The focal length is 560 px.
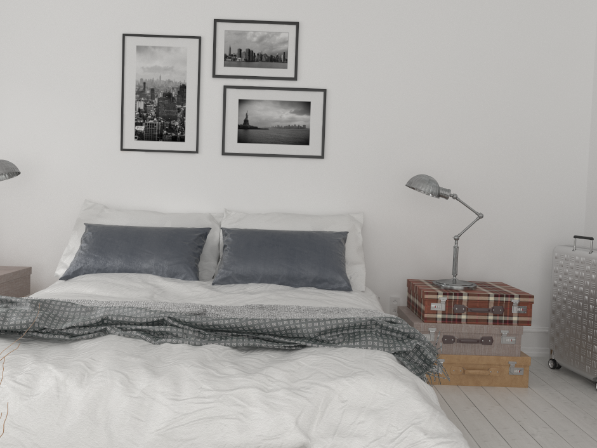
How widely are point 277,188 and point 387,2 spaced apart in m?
1.51

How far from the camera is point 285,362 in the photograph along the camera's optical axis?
192cm

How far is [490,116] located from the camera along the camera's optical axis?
13.0ft

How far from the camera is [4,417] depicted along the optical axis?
1.66 metres

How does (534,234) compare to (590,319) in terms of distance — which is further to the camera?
(534,234)

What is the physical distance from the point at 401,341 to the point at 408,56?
2466 millimetres

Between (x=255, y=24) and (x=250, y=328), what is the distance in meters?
2.52

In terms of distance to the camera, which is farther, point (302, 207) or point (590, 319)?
point (302, 207)

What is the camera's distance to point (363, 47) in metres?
3.94

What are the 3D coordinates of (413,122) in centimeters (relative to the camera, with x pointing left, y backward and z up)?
(-81, -397, 71)

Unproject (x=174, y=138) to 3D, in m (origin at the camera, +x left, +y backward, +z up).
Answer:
(0.87, -3.95, 0.60)

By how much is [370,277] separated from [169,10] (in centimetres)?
235

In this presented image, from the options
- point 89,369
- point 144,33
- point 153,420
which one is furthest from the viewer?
point 144,33

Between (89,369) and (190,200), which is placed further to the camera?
(190,200)

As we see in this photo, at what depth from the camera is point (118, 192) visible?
156 inches

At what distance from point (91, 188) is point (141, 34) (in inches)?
44.7

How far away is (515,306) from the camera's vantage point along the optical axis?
3322 mm

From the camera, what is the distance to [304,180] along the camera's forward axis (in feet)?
13.1

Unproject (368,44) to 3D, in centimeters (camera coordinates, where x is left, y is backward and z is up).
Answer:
(-49, -394, 125)

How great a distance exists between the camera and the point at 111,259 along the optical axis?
3312mm

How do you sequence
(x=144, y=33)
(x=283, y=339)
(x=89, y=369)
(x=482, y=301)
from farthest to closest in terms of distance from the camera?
(x=144, y=33) → (x=482, y=301) → (x=283, y=339) → (x=89, y=369)

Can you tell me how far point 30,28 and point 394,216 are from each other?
2.87 metres

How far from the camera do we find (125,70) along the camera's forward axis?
392 centimetres
